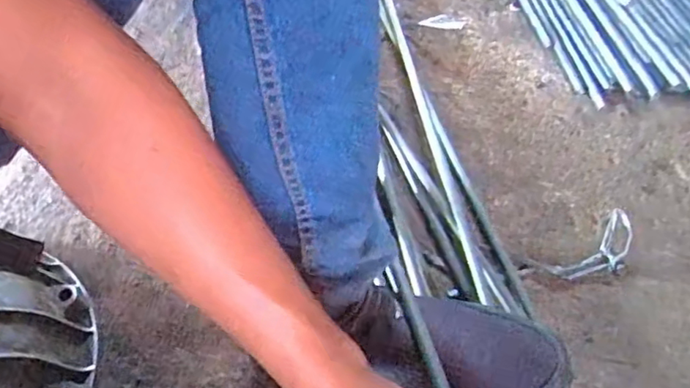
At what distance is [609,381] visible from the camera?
1.710 ft

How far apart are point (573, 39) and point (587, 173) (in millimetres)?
219

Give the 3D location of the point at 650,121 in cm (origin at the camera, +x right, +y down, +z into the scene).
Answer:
(36.0, -8.5, 68.6)

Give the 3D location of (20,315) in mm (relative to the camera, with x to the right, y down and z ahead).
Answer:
(-278, 104, 497)

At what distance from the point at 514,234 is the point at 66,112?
1.531 ft

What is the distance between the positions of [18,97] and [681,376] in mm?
559

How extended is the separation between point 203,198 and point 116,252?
37.9cm

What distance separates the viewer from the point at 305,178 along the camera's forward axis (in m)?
0.382

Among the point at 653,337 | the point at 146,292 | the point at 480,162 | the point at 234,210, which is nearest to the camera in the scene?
the point at 234,210

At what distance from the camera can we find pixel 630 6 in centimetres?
76.3

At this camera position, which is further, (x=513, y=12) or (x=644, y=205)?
(x=513, y=12)

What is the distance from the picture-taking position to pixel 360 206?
0.406m

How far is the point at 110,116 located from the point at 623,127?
0.596 m

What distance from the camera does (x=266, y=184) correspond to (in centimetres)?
38.3

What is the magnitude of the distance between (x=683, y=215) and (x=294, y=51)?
49.0cm

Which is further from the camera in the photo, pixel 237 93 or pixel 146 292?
pixel 146 292

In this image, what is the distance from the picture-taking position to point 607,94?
70.9 centimetres

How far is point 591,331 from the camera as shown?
1.808 ft

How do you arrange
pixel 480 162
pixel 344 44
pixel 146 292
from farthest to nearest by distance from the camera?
pixel 480 162
pixel 146 292
pixel 344 44

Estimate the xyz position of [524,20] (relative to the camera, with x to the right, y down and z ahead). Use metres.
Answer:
(0.248, -0.239, 0.800)

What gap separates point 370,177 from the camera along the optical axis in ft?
1.317

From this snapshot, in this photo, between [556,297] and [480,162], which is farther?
[480,162]

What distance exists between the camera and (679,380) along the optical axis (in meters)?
0.520
